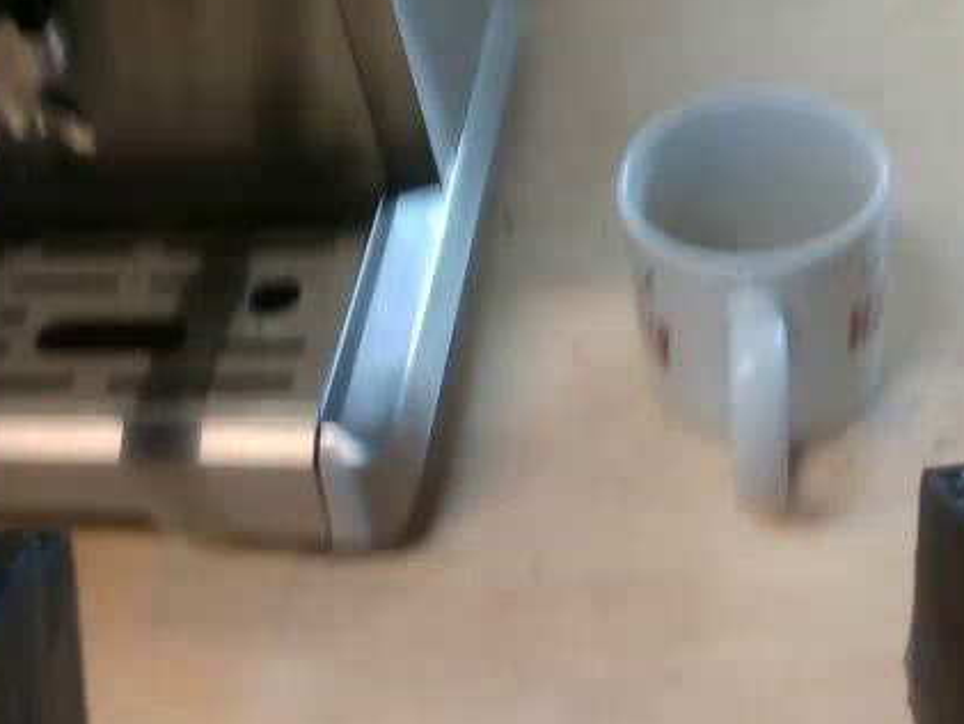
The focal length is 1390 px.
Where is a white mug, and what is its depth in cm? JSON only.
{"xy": [754, 269], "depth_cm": 40.3}
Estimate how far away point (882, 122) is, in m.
0.572
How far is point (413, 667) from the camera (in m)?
0.437
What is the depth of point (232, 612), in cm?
46.4
